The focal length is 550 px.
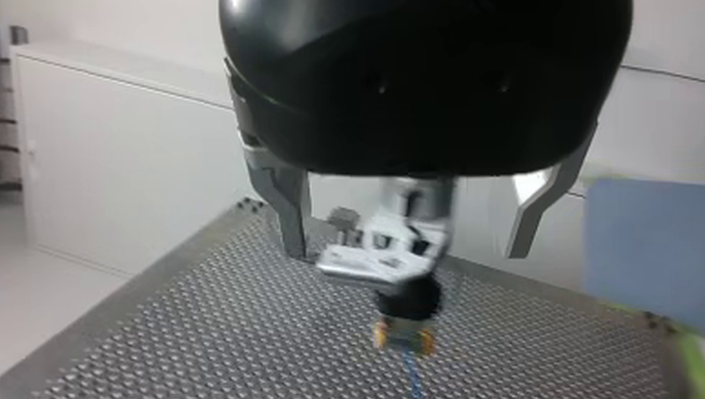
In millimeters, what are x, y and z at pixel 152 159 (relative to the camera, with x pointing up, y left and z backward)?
(121, 608, -1704)

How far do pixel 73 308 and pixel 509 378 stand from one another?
1.49 metres

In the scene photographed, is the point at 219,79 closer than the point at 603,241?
No

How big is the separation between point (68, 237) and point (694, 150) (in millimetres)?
1924

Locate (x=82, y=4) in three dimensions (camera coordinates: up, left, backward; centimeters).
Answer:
(62.1, 85.9, -181.2)

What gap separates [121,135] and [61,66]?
25.8 centimetres

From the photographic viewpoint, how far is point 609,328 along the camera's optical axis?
89.0 cm

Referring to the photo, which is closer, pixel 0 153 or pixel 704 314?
pixel 704 314

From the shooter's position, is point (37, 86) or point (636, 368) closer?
point (636, 368)

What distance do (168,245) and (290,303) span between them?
1125 mm

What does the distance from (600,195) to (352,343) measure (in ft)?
2.70

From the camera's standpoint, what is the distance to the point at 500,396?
0.70m

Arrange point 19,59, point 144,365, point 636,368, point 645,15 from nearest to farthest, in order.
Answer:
point 144,365 → point 636,368 → point 645,15 → point 19,59

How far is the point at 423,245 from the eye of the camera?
0.50m

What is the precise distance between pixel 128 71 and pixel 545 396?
1.45 meters

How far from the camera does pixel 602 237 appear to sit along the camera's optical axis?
116.0cm

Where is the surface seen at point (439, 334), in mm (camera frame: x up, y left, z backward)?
(-197, -128, -801)

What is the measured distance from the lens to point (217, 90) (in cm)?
161.7

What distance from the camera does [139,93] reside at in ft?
5.34

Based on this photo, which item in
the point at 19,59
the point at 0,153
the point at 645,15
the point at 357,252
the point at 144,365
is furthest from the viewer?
the point at 0,153

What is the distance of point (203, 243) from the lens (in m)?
0.93

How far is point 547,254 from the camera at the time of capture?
1.43 m

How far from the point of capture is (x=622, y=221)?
1.19 metres
